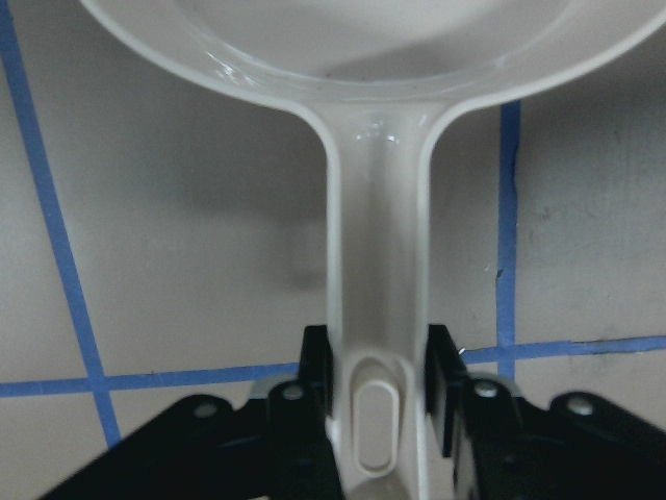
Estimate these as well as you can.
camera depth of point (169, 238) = 26.0 centimetres
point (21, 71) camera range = 23.9 centimetres
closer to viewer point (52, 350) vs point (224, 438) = Point (224, 438)
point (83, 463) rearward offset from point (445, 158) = 3.9 centimetres
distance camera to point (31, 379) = 27.8 centimetres
